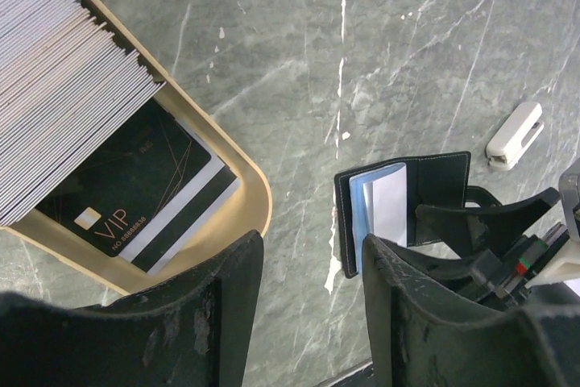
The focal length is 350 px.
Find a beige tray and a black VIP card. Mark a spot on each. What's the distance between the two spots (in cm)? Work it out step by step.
Beige tray: pixel (242, 215), depth ≈ 24.5 cm
Black VIP card: pixel (150, 159), depth ≈ 21.0 cm
Difference in the image plane ≈ 6.0 cm
Depth difference = 24.5 - 21.0 = 3.5 cm
Total distance = √(difference in the image plane² + depth difference²) = √(6.0² + 3.5²) = 6.9 cm
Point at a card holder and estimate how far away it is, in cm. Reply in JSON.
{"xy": [437, 171], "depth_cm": 37.5}
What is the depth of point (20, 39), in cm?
12.8
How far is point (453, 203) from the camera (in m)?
0.404
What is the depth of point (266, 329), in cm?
30.3
